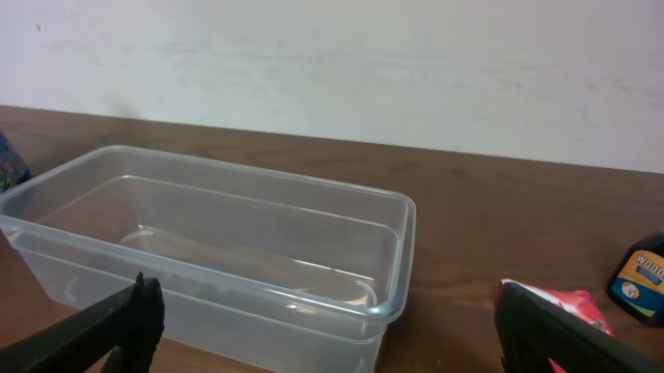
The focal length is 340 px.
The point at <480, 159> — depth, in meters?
0.578 m
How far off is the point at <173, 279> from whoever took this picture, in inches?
8.4 in
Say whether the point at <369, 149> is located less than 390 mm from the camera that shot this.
no
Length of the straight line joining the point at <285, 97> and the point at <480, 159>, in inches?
14.0 in
